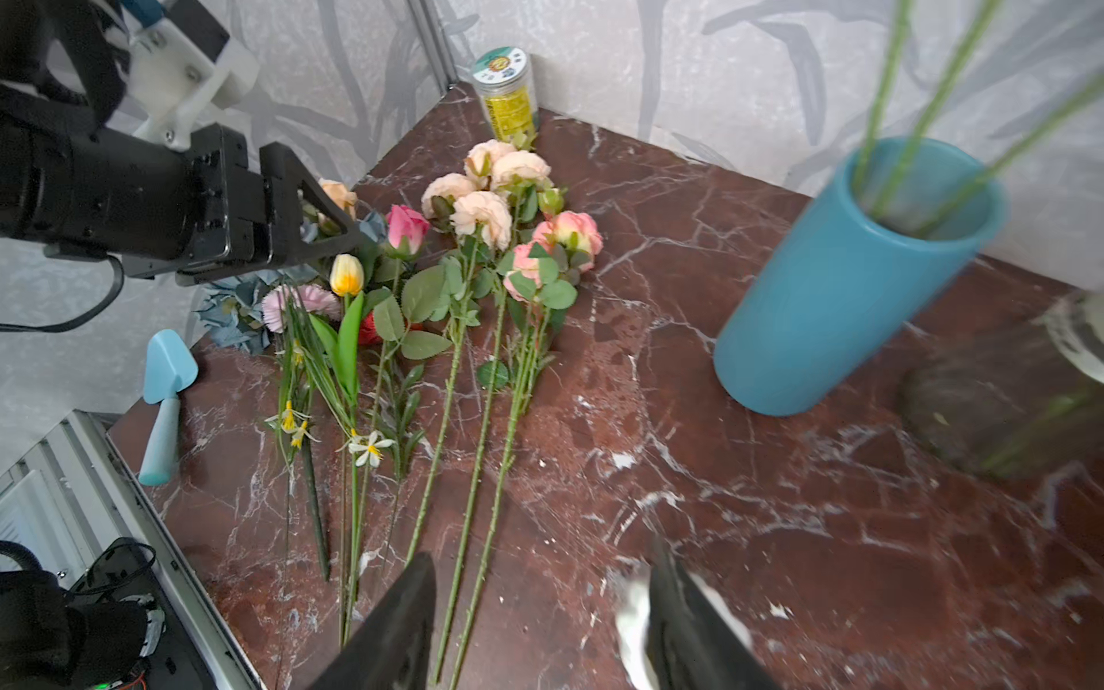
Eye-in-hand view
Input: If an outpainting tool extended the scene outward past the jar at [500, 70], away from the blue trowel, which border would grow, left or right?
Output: Right
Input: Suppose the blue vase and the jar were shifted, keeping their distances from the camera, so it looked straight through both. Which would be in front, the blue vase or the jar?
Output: The blue vase
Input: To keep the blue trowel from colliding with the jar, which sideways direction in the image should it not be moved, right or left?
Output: Right
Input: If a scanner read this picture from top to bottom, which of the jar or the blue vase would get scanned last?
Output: The blue vase
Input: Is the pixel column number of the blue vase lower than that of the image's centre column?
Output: No
